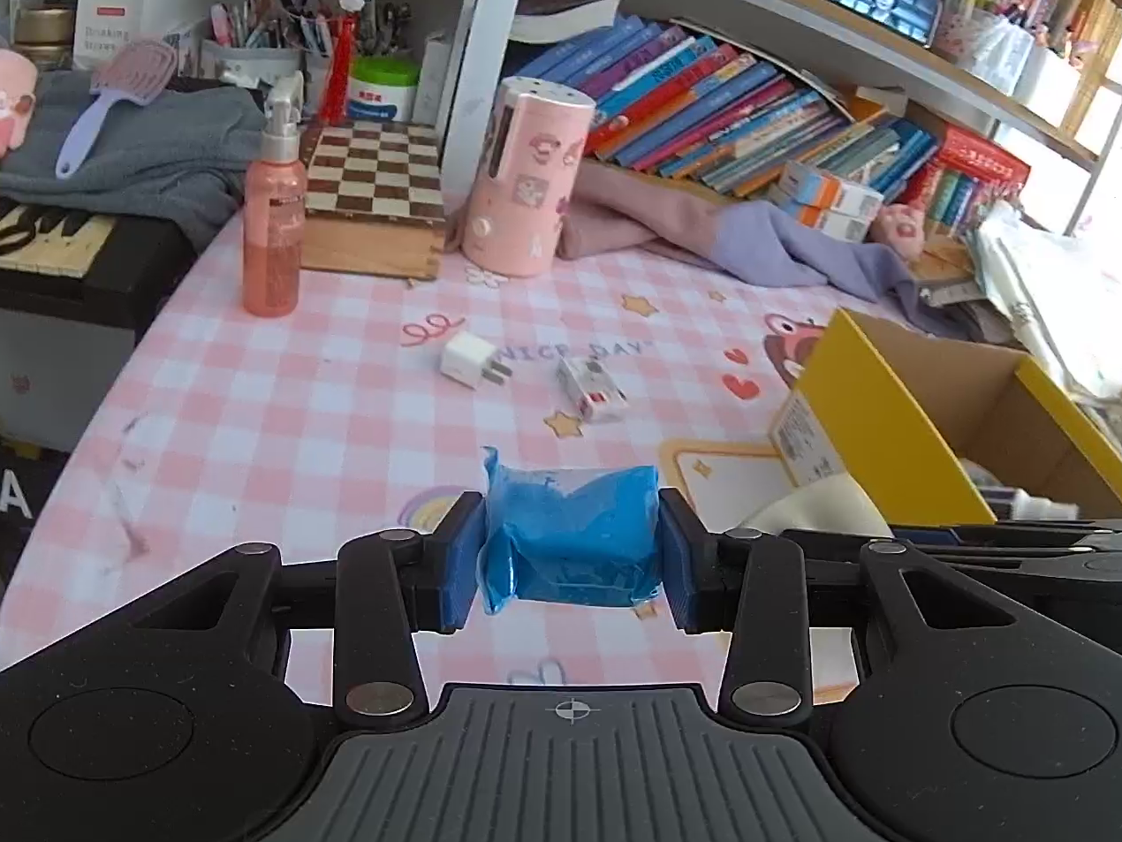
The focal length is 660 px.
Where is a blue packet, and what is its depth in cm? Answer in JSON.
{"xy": [571, 536], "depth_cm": 12.9}
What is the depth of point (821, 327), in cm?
68.7
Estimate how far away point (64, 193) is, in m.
0.425
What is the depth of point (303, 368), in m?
0.403
